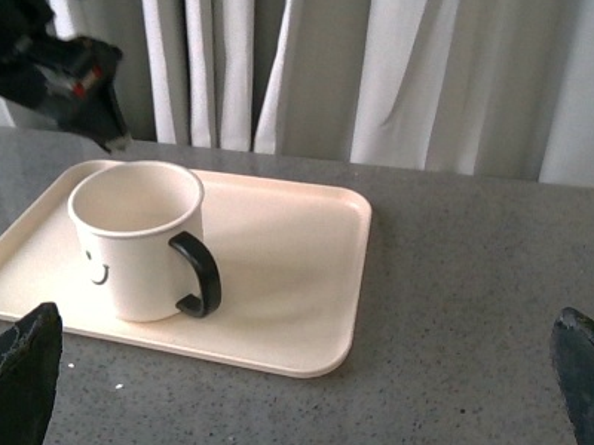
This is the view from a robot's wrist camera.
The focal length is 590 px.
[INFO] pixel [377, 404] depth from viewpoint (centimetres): 38.4
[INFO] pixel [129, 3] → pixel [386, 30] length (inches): 10.7
